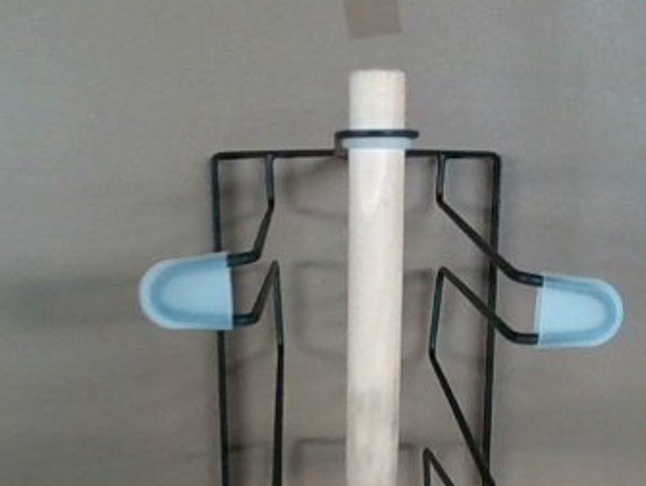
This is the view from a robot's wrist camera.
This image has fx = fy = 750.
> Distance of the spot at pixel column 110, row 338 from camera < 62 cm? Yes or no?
yes
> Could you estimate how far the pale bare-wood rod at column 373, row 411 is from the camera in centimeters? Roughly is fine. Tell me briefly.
Close to 19 cm.
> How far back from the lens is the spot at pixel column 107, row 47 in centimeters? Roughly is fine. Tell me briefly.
I'd estimate 35 cm.
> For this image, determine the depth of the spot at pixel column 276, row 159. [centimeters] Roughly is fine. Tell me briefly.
About 35 cm.
